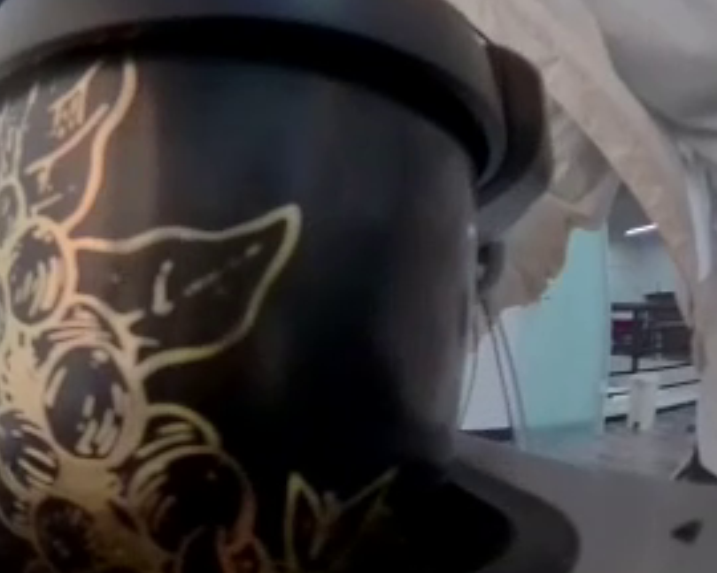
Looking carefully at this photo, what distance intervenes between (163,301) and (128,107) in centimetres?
3.9

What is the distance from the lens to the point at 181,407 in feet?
0.224

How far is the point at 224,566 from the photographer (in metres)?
0.076

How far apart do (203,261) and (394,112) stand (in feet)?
0.175

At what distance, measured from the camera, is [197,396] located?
0.227ft

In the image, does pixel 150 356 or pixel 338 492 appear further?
pixel 338 492

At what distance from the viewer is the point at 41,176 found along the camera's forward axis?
61 millimetres

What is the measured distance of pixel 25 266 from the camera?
0.203ft

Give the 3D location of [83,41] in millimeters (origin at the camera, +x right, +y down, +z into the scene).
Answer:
(-52, -51, 58)

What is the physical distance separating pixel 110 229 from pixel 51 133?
26mm

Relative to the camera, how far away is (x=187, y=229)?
67 mm

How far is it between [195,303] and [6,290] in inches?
1.75

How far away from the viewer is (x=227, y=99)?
0.067 metres

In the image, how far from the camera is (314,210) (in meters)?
0.076

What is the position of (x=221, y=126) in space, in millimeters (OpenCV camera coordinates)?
(-24, -30, 67)

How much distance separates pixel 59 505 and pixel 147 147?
79 mm

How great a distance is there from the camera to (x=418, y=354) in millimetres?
98

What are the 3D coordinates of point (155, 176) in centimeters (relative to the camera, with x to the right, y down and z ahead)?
(-3.6, -2.0, 6.4)

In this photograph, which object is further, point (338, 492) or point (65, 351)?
point (338, 492)
